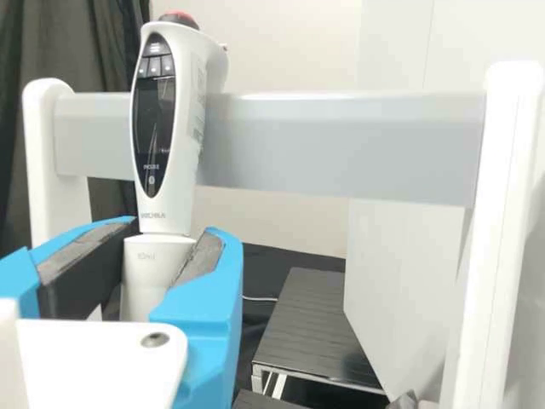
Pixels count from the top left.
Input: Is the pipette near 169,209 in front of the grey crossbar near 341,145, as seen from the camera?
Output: yep
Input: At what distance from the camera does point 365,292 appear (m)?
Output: 0.454
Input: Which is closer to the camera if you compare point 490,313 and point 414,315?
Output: point 490,313
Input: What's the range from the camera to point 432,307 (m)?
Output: 0.305
